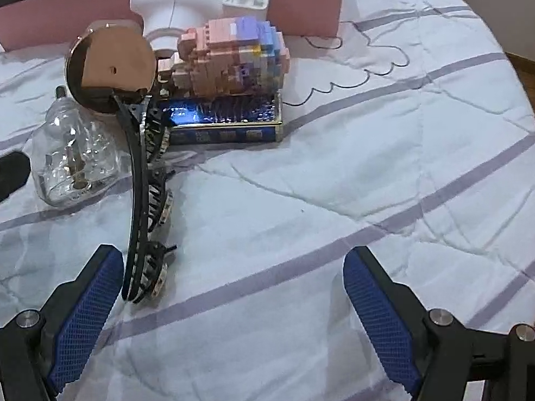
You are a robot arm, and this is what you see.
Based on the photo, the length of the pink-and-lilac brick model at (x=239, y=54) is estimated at 0.06 meters.
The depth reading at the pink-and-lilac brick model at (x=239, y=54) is 0.14 meters.
